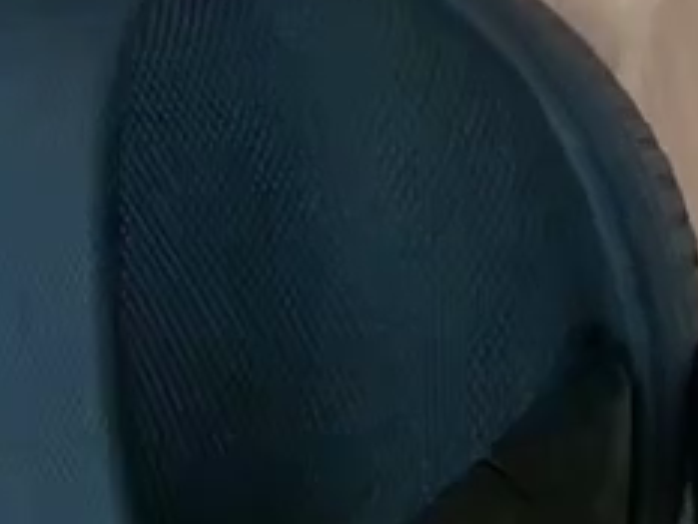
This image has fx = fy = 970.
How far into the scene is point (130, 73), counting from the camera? The camera is 12.1 cm from point (130, 73).
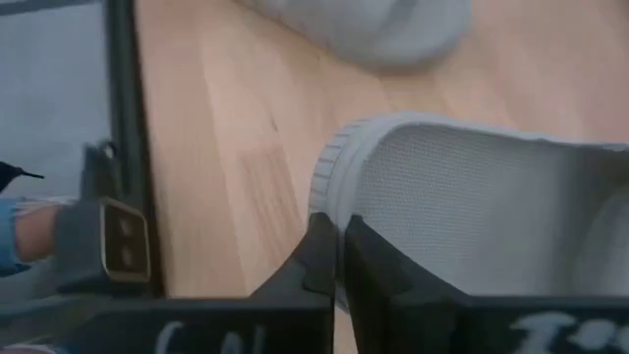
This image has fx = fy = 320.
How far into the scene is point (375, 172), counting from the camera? The camera is 11.8 cm from point (375, 172).
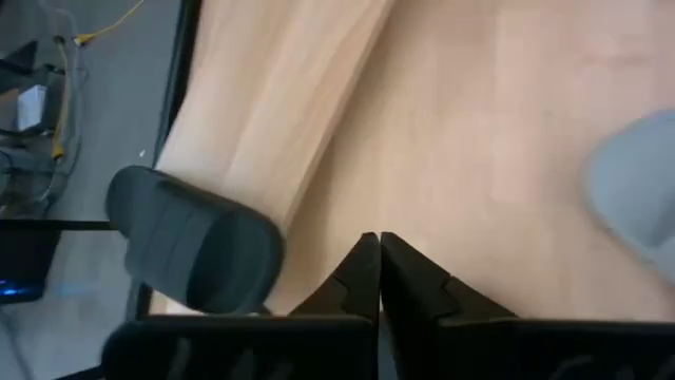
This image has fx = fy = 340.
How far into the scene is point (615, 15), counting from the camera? The camera is 24.0 cm from point (615, 15).
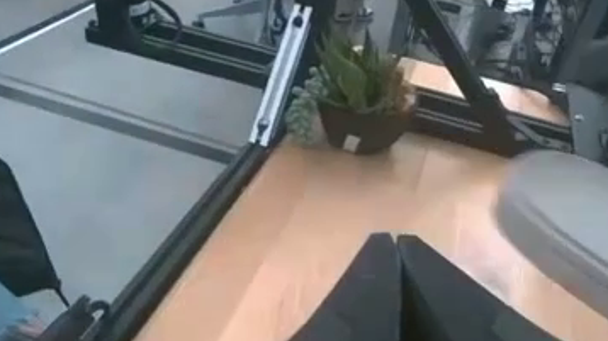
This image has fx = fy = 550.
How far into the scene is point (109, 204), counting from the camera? The camera is 170.5 cm from point (109, 204).
